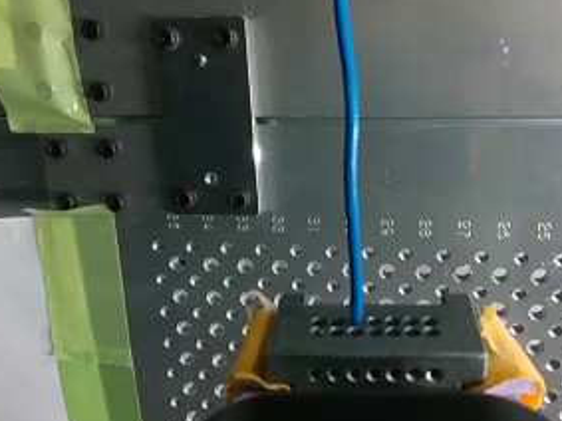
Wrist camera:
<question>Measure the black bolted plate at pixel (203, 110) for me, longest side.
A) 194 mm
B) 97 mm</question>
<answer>B</answer>
